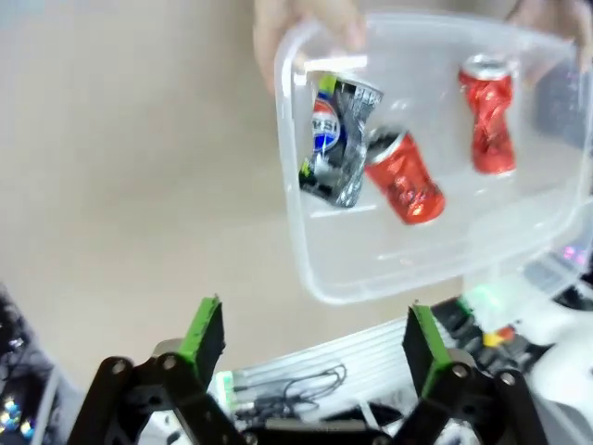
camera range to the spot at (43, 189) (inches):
13.1
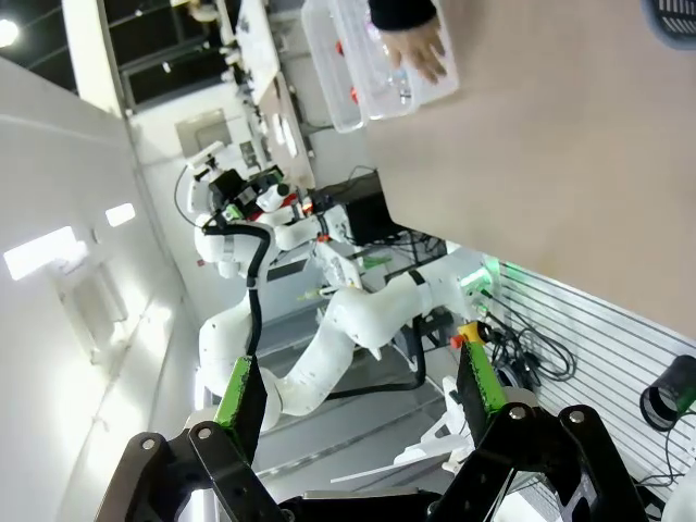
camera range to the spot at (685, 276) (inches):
12.2
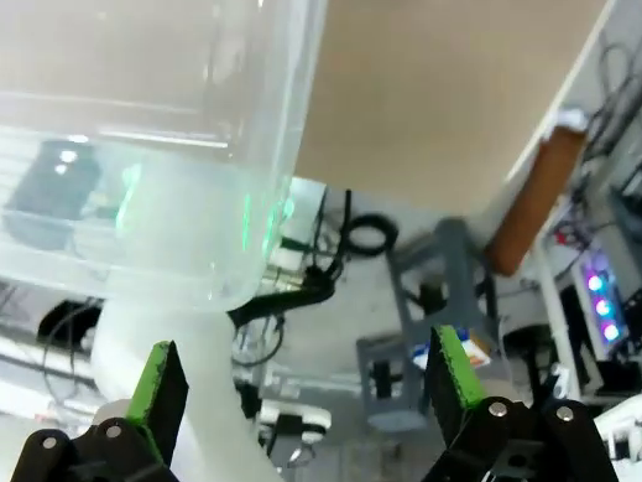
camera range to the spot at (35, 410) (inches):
31.6
